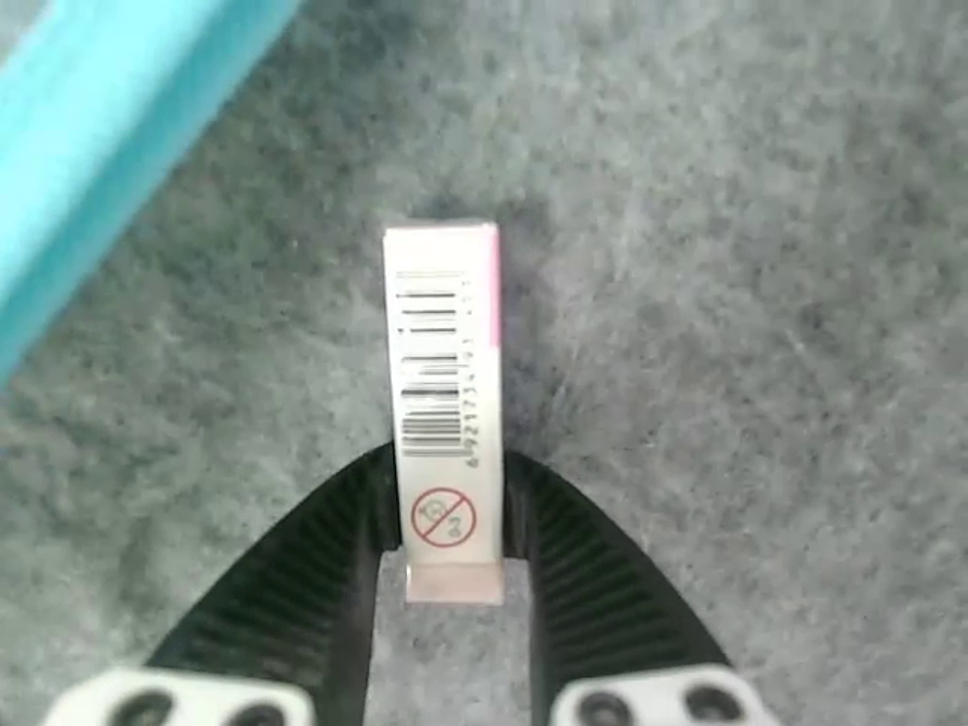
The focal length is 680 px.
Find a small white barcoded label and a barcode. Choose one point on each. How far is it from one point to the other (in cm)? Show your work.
Small white barcoded label: at (442, 265), depth ~ 10.2 cm
Barcode: at (428, 295), depth ~ 10.3 cm
Difference in the image plane ~ 0.5 cm
Depth difference = 10.3 - 10.2 = 0.1 cm
Total distance = sqrt(difference in the image plane**2 + depth difference**2) = sqrt(0.5**2 + 0.1**2) = 0.5 cm
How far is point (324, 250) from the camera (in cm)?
11.4
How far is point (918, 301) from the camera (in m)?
0.118
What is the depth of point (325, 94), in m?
0.107
